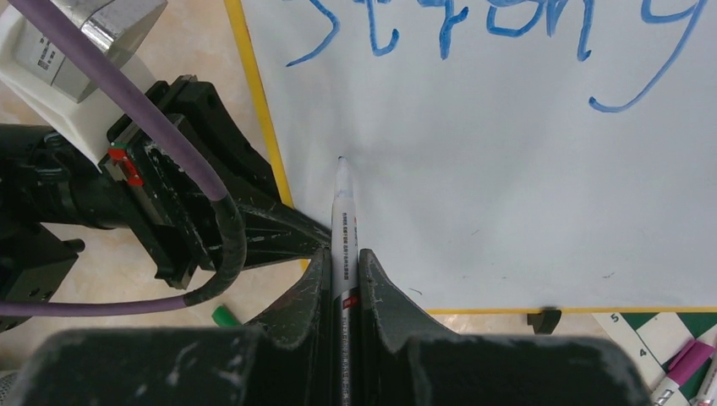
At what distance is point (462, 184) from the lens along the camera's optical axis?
185 mm

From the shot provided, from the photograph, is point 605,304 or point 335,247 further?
point 605,304

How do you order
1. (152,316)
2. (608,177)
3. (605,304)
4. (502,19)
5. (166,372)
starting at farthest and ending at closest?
(152,316) > (605,304) > (608,177) > (502,19) > (166,372)

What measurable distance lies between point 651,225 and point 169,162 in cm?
25.3

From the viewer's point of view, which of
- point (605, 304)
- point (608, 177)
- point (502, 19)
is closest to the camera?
point (502, 19)

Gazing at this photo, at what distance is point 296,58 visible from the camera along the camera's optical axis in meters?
0.140

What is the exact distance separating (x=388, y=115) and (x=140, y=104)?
93mm

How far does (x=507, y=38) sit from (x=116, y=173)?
16.6 centimetres

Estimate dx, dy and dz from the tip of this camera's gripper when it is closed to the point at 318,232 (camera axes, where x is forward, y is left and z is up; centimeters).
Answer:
(6.4, 2.0, 0.5)

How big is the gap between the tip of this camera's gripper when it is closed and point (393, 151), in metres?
0.054

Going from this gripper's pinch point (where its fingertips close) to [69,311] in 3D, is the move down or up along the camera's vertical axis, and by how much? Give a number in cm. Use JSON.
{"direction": "down", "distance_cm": 3.4}

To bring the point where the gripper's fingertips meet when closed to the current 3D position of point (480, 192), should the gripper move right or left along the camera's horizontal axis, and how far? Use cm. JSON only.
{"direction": "right", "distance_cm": 6.6}

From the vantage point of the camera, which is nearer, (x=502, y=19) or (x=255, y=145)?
(x=502, y=19)

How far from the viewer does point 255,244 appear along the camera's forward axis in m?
0.215

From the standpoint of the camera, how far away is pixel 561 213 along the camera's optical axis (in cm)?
19.8

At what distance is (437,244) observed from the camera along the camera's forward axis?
0.223 m

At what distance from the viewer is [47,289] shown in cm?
22.7

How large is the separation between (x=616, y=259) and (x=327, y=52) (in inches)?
8.54

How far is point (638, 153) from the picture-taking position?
6.48 inches

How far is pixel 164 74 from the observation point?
1.067ft

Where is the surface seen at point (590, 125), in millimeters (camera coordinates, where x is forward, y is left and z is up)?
(155, -99, 34)

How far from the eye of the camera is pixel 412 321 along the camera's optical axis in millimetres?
75

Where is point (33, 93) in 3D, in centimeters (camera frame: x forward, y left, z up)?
(13.0, 11.7, 4.0)

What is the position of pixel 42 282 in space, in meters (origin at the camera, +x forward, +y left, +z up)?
(0.218, 0.191, -0.046)

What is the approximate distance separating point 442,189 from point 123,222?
6.73 inches

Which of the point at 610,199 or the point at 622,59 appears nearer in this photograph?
the point at 622,59

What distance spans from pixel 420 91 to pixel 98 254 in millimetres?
326
